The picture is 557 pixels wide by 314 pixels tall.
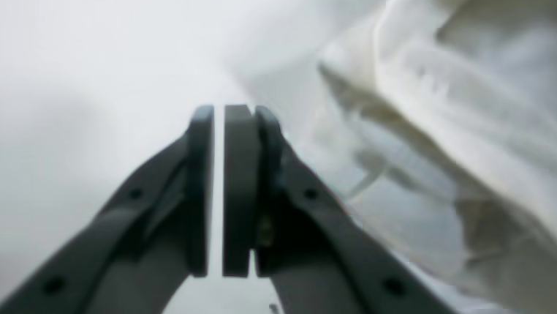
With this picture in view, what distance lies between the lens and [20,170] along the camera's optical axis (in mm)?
223

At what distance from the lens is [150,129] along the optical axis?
0.752 ft

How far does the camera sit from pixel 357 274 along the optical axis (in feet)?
0.21

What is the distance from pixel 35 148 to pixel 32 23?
0.262 feet

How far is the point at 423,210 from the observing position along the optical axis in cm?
22.3

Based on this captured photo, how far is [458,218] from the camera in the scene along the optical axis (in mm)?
221

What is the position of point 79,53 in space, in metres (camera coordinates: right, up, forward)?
(-0.123, 0.064, 0.231)

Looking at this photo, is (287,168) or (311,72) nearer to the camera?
(287,168)

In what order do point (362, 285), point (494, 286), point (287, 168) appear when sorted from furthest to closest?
point (494, 286) → point (287, 168) → point (362, 285)

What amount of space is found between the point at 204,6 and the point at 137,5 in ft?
0.14

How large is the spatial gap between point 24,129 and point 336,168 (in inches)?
7.40

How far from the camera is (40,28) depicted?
0.23 metres

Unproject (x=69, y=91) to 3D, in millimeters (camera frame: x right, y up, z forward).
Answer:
(-128, 40, 229)

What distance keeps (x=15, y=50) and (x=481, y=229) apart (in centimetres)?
28.8

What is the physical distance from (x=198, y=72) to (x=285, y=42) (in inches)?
2.14

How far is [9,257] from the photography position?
0.711ft

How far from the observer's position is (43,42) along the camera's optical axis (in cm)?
23.1

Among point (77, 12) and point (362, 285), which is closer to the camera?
point (362, 285)

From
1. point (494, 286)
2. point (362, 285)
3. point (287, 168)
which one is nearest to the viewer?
point (362, 285)

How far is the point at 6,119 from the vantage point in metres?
0.23

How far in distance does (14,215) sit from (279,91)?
17.4cm

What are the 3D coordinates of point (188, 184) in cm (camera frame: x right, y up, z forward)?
(-2.1, -0.6, 9.1)
